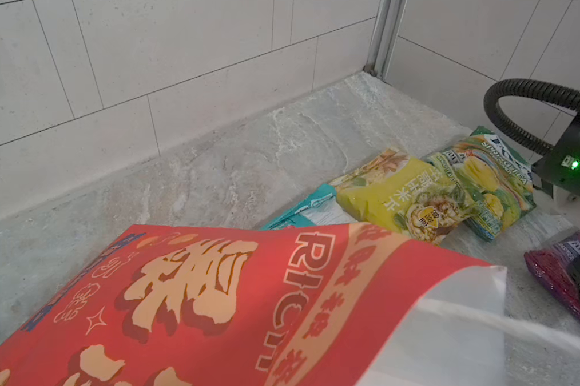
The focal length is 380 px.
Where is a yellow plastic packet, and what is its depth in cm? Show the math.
Location: (396, 192)
Endpoints: (347, 174), (467, 216)
Apparent span = sqrt((467 - 347)^2 + (216 - 174)^2) = 127 px
Actual span ≈ 15.2 cm
Depth = focal length * actual span / apparent span = 380 * 15.2 / 127 = 45.5 cm
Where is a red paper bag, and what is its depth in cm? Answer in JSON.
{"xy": [194, 356], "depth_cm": 14.2}
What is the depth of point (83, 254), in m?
0.413
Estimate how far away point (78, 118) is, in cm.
46.3
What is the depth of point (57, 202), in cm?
46.0
